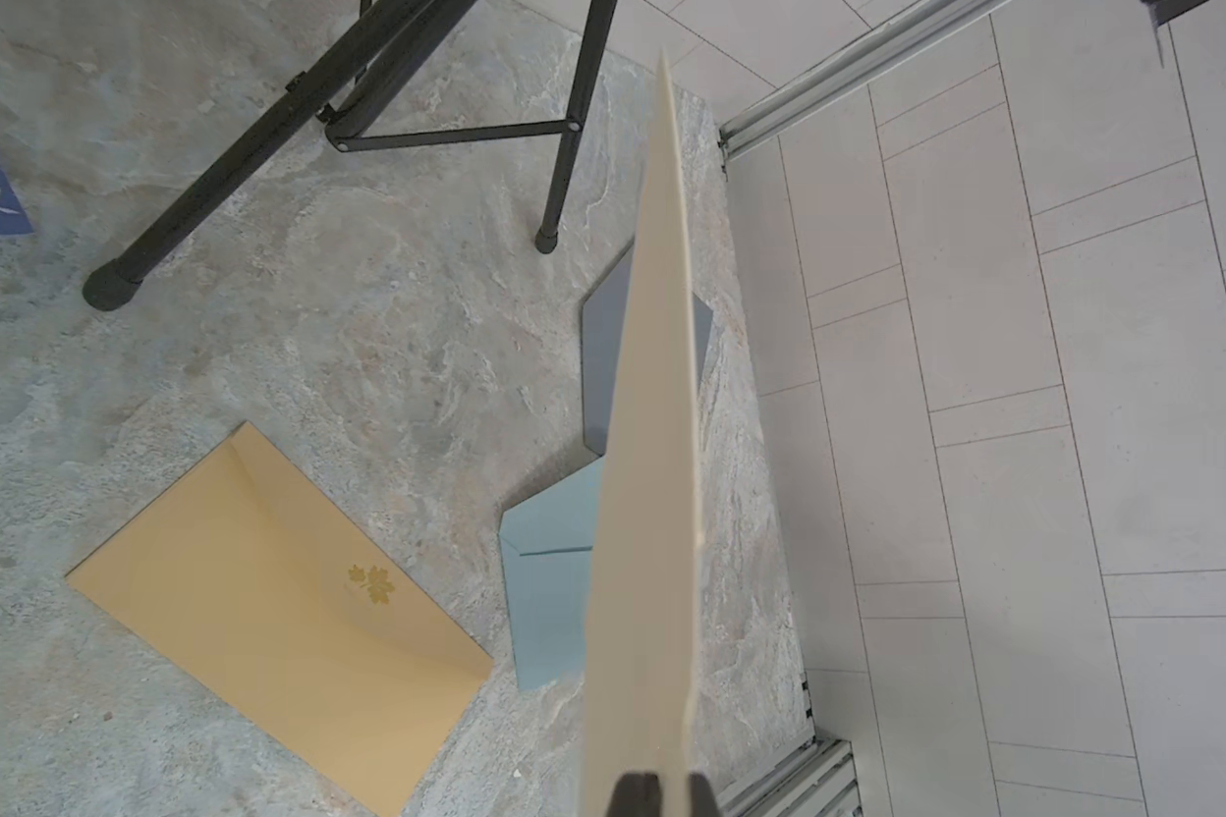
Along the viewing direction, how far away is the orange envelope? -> Its depth is about 368 mm.
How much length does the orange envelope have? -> It measures roughly 217 mm.
